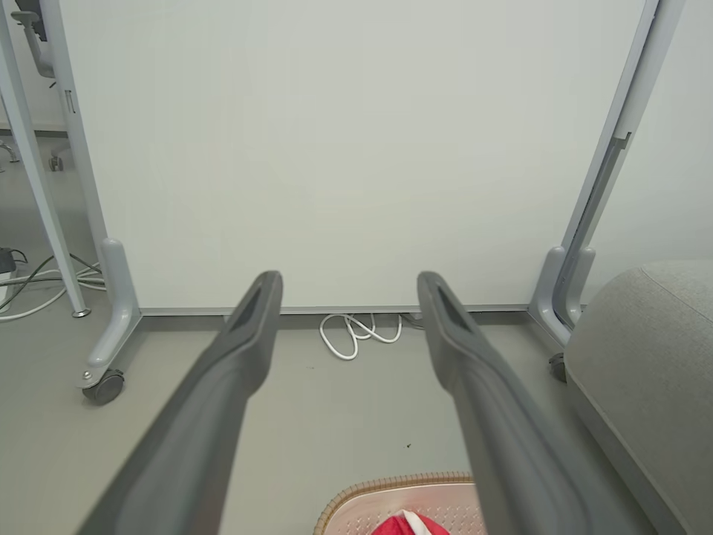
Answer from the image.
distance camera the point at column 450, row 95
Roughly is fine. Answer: 64 cm
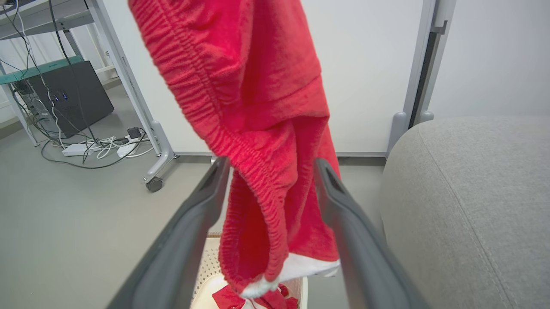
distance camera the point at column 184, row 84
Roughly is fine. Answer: 8 cm
